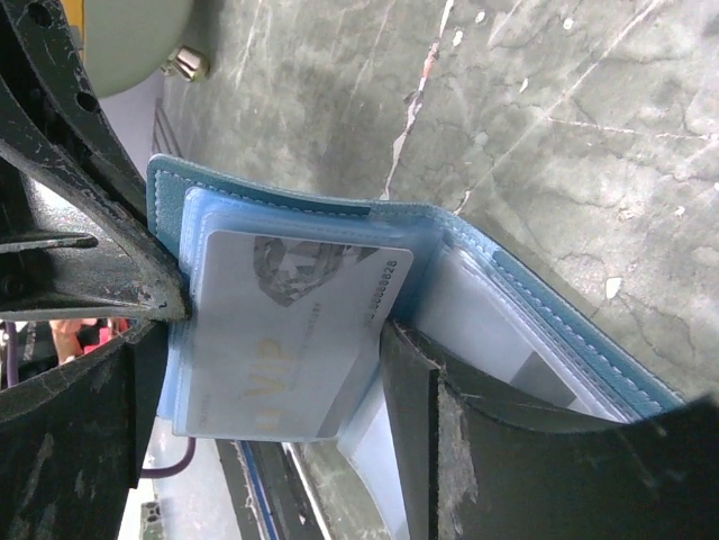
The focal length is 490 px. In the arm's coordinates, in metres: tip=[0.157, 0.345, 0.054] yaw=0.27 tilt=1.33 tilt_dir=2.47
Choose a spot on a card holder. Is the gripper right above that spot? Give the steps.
Card holder: pixel (476, 300)
Where the gripper would land: (398, 324)
Gap right in the picture ≈ 0.047 m
Gap up in the picture ≈ 0.009 m
Picture right, in the arm's axes = (cos(yaw), sin(yaw)) = (cos(0.27), sin(0.27)) = (0.964, 0.267)
Picture up, in the arm's axes = (-sin(yaw), cos(yaw)) = (-0.267, 0.964)
Move = gap right × picture right + gap up × picture up = 0.047 × (0.964, 0.267) + 0.009 × (-0.267, 0.964) = (0.043, 0.021) m
New position = tip + move = (0.157, 0.345) + (0.043, 0.021) = (0.200, 0.366) m
Distance to move = √(0.043² + 0.021²) = 0.048 m
Lined up (within 0.02 m)? 0.048 ≥ 0.02, so no
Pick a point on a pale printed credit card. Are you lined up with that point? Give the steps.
Pale printed credit card: pixel (298, 295)
Where the gripper would land: (398, 324)
Gap right in the picture ≈ 0.019 m (as if seen from straight overhead; perspective puts the point's pixel left of the landing spot)
Gap up in the picture ≈ 0.010 m
Picture right, in the arm's axes = (cos(yaw), sin(yaw)) = (cos(0.27), sin(0.27)) = (0.964, 0.267)
Picture up, in the arm's axes = (-sin(yaw), cos(yaw)) = (-0.267, 0.964)
Move = gap right × picture right + gap up × picture up = 0.019 × (0.964, 0.267) + 0.010 × (-0.267, 0.964) = (0.016, 0.015) m
New position = tip + move = (0.157, 0.345) + (0.016, 0.015) = (0.173, 0.360) m
Distance to move = √(0.016² + 0.015²) = 0.022 m
Lined up (within 0.02 m)? 0.022 ≥ 0.02, so no
